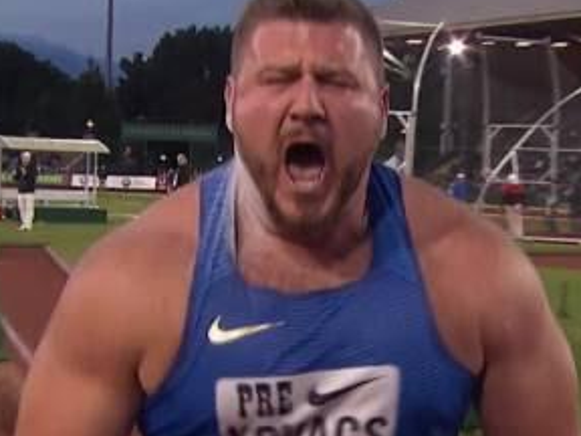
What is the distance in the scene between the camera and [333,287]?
1.32 meters

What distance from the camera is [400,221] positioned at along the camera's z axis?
4.57ft

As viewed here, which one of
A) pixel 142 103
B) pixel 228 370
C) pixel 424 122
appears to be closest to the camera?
pixel 228 370

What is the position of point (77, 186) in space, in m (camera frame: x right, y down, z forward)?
(-1.08, -0.16, 4.70)

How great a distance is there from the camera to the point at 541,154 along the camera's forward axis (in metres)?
12.8

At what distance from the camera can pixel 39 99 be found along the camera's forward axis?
4.40 meters

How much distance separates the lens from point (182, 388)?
4.15ft

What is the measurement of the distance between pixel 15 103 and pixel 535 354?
340 cm

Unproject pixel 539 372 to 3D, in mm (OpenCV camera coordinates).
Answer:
(370, 229, 1363)

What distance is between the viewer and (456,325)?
132 cm

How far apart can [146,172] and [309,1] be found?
90.8 inches

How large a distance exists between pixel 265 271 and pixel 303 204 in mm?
117

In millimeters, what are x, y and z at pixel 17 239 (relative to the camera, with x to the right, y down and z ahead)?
(-1793, 138, 6084)

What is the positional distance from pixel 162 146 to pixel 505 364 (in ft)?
7.41

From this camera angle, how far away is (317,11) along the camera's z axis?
50.0 inches

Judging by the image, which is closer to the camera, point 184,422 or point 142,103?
point 184,422

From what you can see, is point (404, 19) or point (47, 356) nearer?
point (47, 356)

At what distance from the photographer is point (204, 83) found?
324 cm

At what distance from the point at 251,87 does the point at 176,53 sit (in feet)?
8.17

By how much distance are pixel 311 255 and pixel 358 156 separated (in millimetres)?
161

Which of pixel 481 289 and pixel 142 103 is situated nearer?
pixel 481 289

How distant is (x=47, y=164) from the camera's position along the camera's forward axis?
16.2ft

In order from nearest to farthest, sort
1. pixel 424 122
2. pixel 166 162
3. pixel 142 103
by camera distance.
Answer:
pixel 166 162 → pixel 142 103 → pixel 424 122
